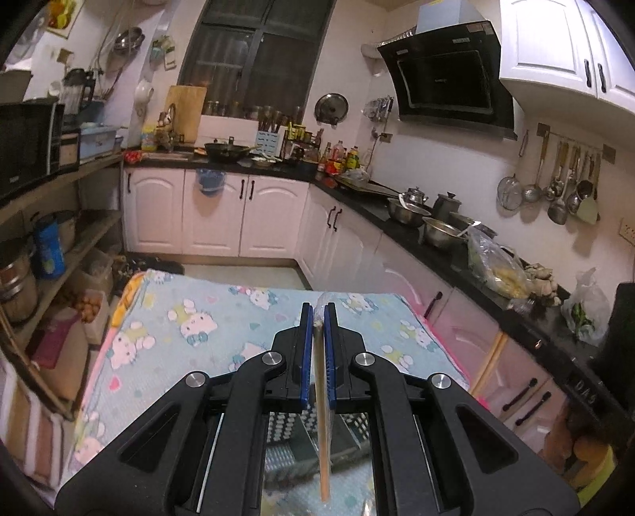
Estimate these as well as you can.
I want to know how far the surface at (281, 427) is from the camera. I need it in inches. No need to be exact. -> 10
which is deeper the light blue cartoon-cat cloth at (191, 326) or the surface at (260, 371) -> light blue cartoon-cat cloth at (191, 326)
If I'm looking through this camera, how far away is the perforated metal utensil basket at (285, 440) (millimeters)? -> 255
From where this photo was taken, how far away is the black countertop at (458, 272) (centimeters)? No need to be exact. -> 59
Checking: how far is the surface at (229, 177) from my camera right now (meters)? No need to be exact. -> 1.38
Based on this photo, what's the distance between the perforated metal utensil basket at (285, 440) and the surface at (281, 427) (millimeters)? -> 35
